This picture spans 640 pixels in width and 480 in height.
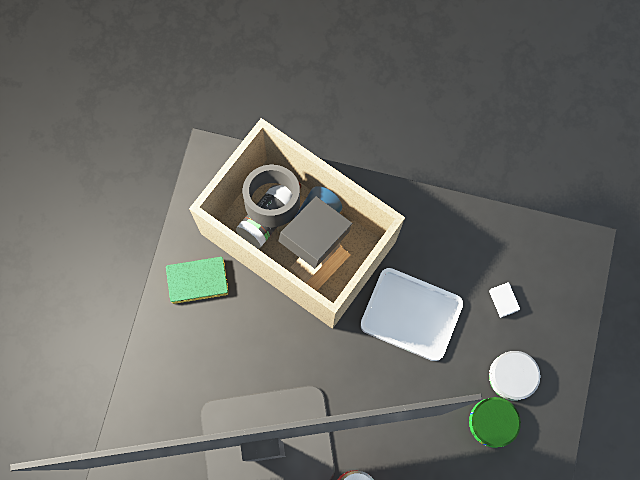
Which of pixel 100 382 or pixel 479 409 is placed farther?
pixel 100 382

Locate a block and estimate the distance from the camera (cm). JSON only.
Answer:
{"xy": [504, 300], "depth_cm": 161.0}

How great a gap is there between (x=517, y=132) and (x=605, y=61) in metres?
0.358

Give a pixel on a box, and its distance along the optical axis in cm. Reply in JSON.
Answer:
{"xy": [315, 232], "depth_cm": 149.6}

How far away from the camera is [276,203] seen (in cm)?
157.5

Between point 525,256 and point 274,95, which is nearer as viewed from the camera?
point 525,256

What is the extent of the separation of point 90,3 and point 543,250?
5.575ft

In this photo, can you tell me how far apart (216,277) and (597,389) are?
1.306 m

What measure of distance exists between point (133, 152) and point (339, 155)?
598 millimetres

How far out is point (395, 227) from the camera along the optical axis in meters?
1.489

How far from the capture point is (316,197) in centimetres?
153.1

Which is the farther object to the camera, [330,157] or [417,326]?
[330,157]

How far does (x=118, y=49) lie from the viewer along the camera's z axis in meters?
2.677

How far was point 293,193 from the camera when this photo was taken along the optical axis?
1526 millimetres

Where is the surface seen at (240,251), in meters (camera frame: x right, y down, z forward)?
(-0.136, 0.020, 1.534)

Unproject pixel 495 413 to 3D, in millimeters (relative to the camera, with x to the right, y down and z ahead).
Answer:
(304, 300, 1550)

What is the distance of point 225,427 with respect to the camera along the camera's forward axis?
1564 millimetres

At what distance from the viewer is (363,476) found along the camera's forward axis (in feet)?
4.717

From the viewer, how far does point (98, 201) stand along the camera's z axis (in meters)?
2.562
